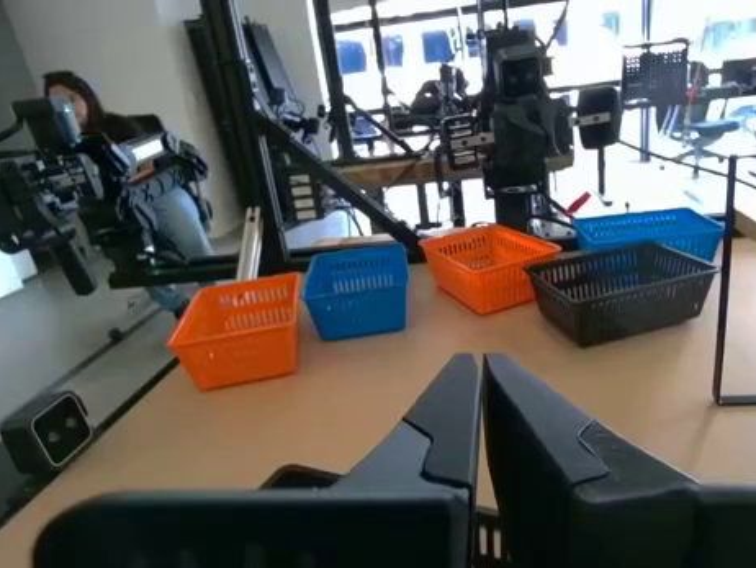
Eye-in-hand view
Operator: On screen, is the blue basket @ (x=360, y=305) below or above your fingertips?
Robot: Above
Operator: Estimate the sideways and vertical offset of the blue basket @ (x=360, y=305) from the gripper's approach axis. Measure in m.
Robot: 0.091 m to the left, then 0.144 m down
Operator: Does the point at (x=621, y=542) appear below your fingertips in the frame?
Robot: Yes
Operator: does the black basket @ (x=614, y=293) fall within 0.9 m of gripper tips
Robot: Yes
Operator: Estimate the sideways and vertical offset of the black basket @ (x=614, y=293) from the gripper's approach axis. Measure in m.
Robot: 0.142 m to the right, then 0.107 m down
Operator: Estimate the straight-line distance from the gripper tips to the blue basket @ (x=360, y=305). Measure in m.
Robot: Roughly 0.446 m
